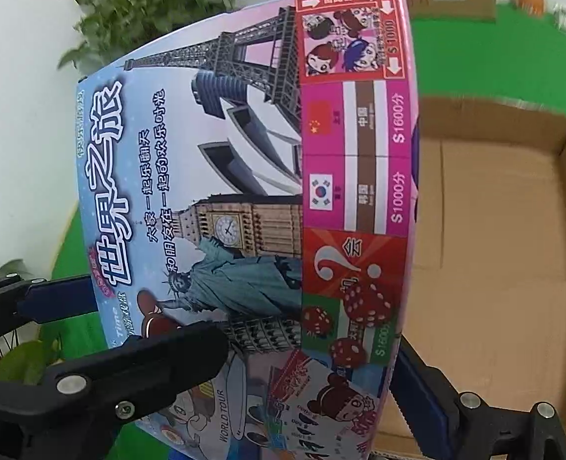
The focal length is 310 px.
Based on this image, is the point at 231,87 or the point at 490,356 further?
the point at 490,356

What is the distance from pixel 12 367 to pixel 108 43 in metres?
0.854

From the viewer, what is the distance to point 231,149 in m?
0.086

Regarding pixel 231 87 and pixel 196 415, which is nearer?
pixel 231 87

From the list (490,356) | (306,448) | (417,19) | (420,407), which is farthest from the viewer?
(417,19)

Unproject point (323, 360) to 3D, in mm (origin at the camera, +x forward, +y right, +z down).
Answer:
(84, 12, 38)

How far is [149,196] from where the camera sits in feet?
0.341

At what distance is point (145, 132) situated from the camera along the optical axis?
0.328 ft

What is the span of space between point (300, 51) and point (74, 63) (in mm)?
1049

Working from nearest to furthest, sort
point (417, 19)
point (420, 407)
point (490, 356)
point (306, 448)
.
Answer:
1. point (420, 407)
2. point (306, 448)
3. point (490, 356)
4. point (417, 19)

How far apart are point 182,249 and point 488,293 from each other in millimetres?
326

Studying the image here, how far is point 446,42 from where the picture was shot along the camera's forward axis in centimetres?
50.5

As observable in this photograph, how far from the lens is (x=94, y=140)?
11.5cm

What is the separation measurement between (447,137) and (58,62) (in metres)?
1.048

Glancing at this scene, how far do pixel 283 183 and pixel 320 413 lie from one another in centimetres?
7.4

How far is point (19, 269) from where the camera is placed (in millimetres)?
621

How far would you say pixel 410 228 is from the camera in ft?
0.221

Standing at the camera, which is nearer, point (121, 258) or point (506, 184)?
point (121, 258)

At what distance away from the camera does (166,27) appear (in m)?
0.693

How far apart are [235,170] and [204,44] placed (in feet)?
0.145

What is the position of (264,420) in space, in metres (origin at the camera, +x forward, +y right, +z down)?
(0.099, -0.006, 0.071)

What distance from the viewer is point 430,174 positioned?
37.5 centimetres

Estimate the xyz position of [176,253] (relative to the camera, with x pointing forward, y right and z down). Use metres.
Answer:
(0.103, -0.038, 0.008)
